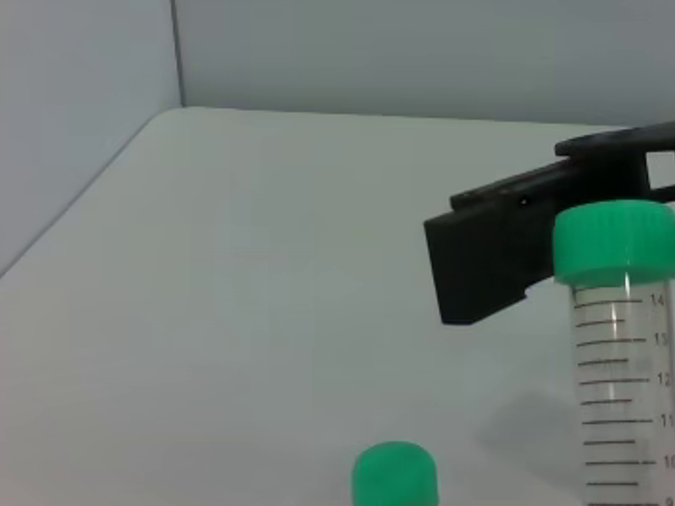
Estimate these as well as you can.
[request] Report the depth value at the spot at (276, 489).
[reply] Depth: 0.452 m.
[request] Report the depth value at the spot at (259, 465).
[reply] Depth: 0.464 m.
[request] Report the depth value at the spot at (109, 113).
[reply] Depth: 0.698 m.
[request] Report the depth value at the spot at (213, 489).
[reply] Depth: 0.452 m.
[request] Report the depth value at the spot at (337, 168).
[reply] Depth: 0.700 m.
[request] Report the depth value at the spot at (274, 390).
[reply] Depth: 0.505 m.
